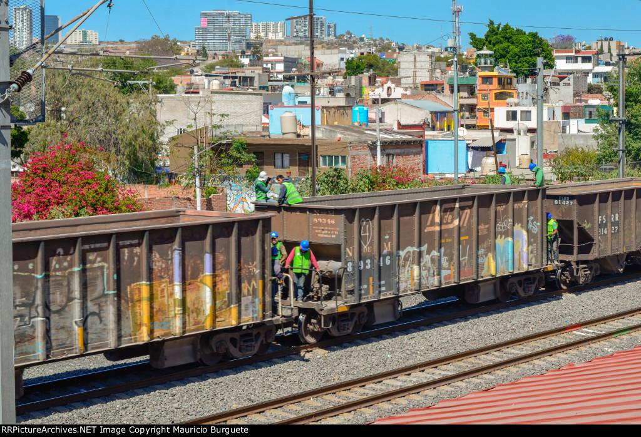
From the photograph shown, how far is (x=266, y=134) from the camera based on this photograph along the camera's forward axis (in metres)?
55.7

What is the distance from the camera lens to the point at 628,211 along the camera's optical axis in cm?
2164

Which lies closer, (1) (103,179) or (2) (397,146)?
(1) (103,179)

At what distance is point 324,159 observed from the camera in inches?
1891

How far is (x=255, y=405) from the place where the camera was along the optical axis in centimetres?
1121

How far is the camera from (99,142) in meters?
39.9

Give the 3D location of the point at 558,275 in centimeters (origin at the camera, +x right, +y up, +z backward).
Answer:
(685, -165, -2045)

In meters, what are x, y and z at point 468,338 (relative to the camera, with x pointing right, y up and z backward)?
(3.31, -2.68, -15.86)

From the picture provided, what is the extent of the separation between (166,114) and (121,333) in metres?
54.1

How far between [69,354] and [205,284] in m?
2.68

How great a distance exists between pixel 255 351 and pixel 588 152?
1850 inches

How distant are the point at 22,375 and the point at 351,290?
6.56 metres

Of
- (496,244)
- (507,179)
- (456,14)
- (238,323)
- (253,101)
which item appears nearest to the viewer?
(238,323)

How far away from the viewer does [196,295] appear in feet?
42.0

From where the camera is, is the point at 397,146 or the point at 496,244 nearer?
the point at 496,244

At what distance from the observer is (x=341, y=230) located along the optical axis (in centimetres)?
1461

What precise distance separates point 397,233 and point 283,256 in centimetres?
258

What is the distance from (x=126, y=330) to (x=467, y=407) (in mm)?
6428

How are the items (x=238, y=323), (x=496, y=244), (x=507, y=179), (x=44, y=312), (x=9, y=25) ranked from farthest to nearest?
(x=507, y=179), (x=496, y=244), (x=238, y=323), (x=44, y=312), (x=9, y=25)

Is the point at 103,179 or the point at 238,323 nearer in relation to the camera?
the point at 238,323

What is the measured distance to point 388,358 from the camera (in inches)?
563

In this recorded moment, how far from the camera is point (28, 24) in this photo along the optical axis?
8.66 metres

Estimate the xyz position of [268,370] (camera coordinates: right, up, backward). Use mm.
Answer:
(-988, -2881, -13398)
